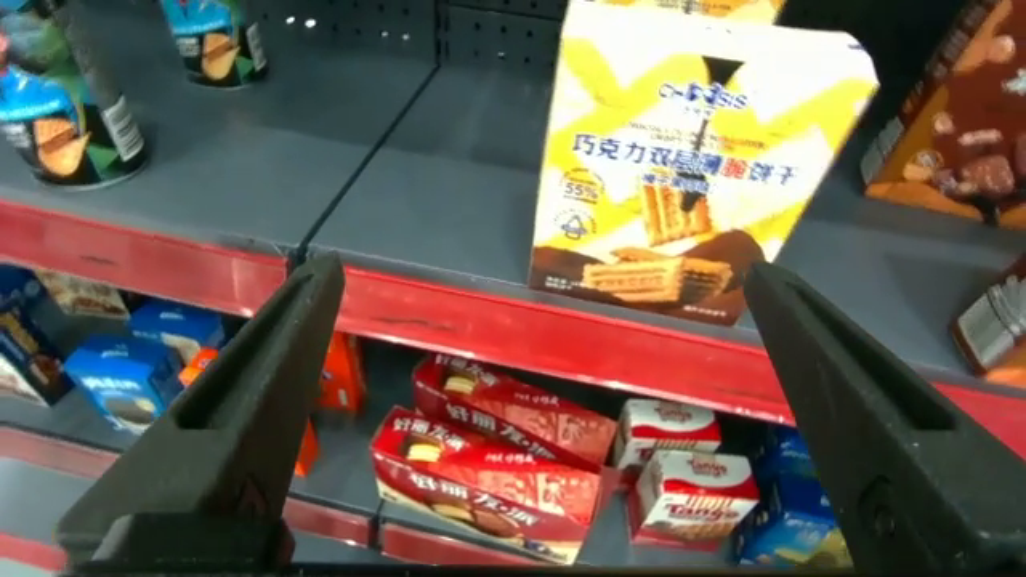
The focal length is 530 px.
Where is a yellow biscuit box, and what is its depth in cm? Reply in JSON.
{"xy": [707, 109], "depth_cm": 19.7}
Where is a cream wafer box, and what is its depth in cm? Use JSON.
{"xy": [696, 491], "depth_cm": 49.4}
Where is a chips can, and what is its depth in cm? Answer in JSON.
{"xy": [69, 127], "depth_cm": 30.3}
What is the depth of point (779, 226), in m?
0.228
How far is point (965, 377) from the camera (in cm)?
26.9
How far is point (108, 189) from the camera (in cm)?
33.2
